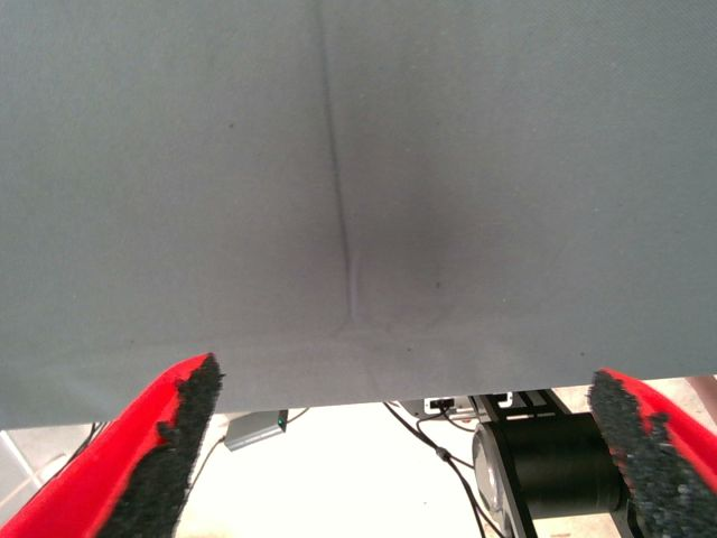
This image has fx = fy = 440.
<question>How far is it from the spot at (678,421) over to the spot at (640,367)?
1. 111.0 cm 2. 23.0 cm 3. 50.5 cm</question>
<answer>2</answer>
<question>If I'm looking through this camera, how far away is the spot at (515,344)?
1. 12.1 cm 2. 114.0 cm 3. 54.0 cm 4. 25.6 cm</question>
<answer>4</answer>
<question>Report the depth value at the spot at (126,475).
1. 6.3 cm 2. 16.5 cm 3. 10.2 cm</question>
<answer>1</answer>
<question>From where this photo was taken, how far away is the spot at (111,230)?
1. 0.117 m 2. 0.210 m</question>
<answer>2</answer>
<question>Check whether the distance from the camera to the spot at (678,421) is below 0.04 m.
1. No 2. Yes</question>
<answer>1</answer>
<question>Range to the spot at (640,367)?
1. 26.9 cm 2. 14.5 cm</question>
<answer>1</answer>
